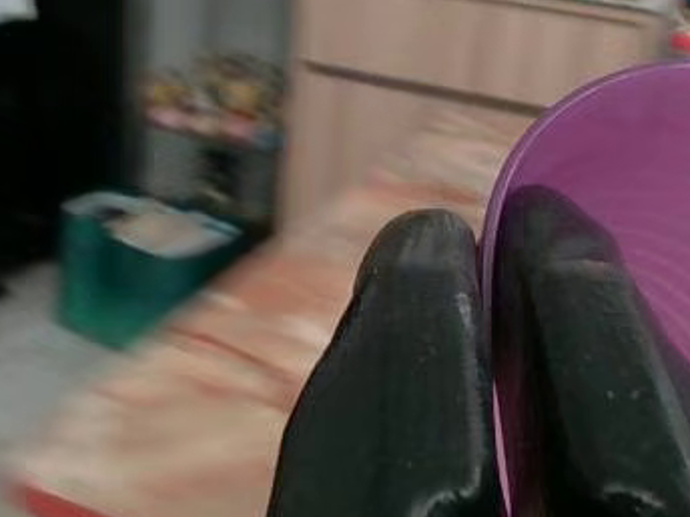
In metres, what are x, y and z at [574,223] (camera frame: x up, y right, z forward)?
(0.004, 0.025, 0.086)

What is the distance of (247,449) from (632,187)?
13.31 inches

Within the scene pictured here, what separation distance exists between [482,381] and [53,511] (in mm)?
372

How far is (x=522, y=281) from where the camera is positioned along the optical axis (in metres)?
0.078

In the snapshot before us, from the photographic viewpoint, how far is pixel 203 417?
454 mm

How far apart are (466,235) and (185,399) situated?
404mm

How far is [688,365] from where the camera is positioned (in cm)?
6.6

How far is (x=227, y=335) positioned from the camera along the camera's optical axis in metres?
0.527

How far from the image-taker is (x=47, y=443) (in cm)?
42.6

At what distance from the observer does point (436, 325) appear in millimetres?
67

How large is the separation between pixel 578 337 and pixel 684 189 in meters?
0.073

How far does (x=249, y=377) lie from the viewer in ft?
1.601

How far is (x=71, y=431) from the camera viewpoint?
1.432ft

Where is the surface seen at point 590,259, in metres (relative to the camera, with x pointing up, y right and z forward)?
(0.000, 0.024, 0.077)

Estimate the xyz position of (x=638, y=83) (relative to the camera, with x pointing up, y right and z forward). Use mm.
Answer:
(25, 42, 112)

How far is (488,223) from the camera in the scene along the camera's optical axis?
0.095 metres
